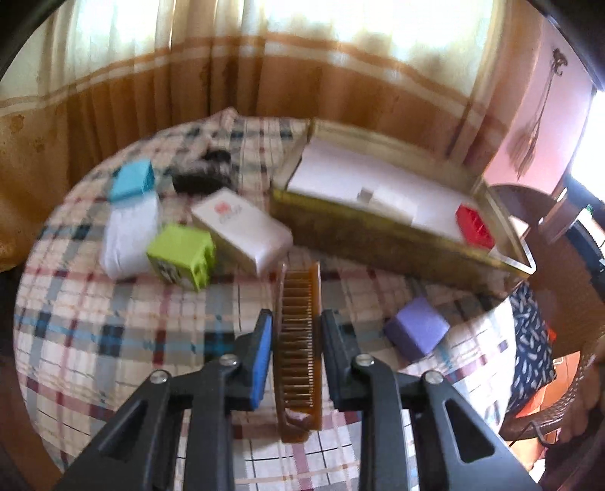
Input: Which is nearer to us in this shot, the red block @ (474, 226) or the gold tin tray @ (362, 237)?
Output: For the red block @ (474, 226) versus the gold tin tray @ (362, 237), closer to the camera is the gold tin tray.
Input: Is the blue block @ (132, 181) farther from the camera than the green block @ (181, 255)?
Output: yes
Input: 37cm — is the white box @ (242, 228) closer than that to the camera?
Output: yes
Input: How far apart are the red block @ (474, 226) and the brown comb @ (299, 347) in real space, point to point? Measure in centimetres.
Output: The Euclidean distance from the red block @ (474, 226) to the brown comb @ (299, 347) measures 23.9cm.
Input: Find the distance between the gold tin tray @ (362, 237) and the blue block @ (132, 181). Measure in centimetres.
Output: Going straight from the gold tin tray @ (362, 237) to the blue block @ (132, 181) covers 22.7cm.
